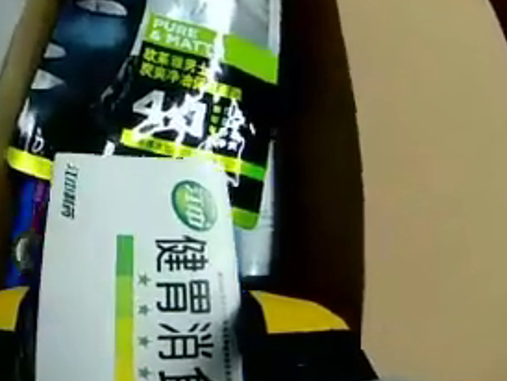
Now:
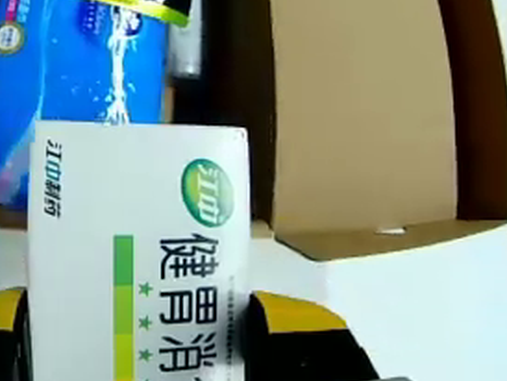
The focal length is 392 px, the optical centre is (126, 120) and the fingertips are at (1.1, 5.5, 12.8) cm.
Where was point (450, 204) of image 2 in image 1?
out of view
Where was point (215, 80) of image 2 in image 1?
[290, 282]
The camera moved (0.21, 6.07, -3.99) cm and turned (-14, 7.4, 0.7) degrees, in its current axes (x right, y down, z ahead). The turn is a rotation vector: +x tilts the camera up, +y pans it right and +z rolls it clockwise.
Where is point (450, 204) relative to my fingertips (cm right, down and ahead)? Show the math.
In image 1: out of view, so can't triangulate
Estimated depth ~ 17.9 cm
Right of the camera ~ 20.5 cm
Down from the camera ~ 5.3 cm
Offset = (right, down, depth) - fingertips = (20.5, 5.3, 17.9) - (1.1, 5.5, 12.8) = (19.4, -0.2, 5.1) cm
Between the fingers? no
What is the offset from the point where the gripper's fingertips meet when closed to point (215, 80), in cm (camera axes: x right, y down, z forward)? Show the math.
In image 1: (290, 282)
Lens distortion: too large to triangulate
Estimated depth ~ 25.0 cm
Right of the camera = (x - centre x) * depth / focal length = (215 - 126) * 25.0 / 392 = 5.7 cm
Down from the camera = (y - centre y) * depth / focal length = (80 - 120) * 25.0 / 392 = -2.6 cm
Offset = (right, down, depth) - fingertips = (5.7, -2.6, 25.0) - (1.1, 5.5, 12.8) = (4.6, -8.1, 12.2) cm
Between the fingers? no
